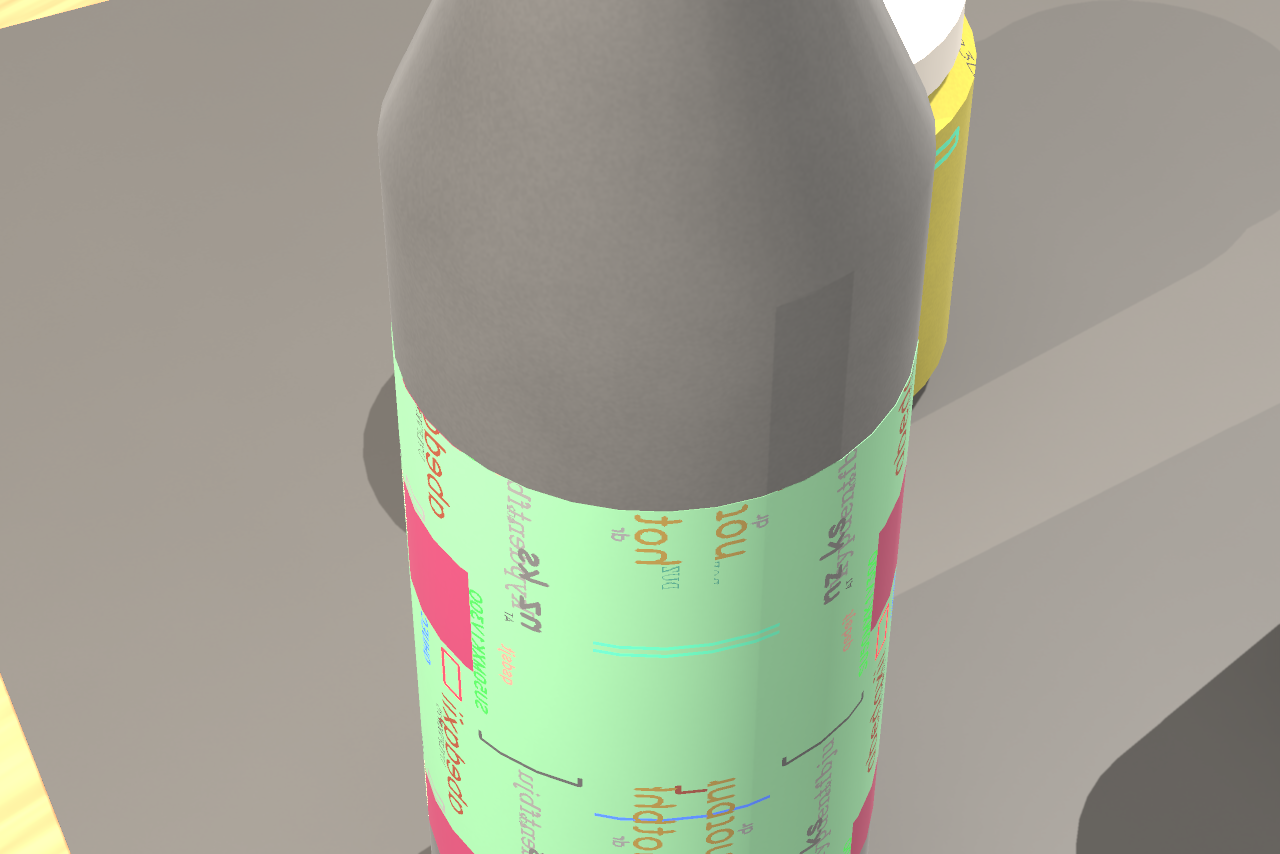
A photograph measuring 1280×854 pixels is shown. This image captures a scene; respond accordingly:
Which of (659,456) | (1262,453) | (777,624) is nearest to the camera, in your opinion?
(659,456)

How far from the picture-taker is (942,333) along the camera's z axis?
2.084 ft

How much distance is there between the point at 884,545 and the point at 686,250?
83 mm

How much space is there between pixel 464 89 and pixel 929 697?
0.230 metres

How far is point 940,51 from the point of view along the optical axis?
57.3 cm

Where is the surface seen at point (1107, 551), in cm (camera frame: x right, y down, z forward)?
(9.4, 2.5, 61.2)

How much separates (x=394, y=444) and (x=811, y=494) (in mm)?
222

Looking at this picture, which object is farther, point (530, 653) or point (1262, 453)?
point (1262, 453)

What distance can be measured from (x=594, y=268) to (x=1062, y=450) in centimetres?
26.2

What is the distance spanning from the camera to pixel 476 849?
49.1cm

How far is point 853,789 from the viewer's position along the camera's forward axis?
1.607 feet

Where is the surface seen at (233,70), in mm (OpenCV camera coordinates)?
(-95, -83, 715)

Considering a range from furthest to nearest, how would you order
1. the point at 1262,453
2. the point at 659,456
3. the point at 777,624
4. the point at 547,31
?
the point at 1262,453
the point at 777,624
the point at 659,456
the point at 547,31

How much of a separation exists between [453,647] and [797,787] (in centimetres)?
5.8

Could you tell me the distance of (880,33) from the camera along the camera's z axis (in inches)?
15.69

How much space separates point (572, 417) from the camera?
405 millimetres

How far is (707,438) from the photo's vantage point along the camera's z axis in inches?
15.99

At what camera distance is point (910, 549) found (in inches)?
24.09

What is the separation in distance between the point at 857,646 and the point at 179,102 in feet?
0.996

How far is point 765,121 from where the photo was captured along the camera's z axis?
383 mm

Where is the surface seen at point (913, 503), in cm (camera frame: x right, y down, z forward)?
(5.6, 1.6, 62.1)

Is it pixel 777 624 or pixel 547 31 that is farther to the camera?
pixel 777 624
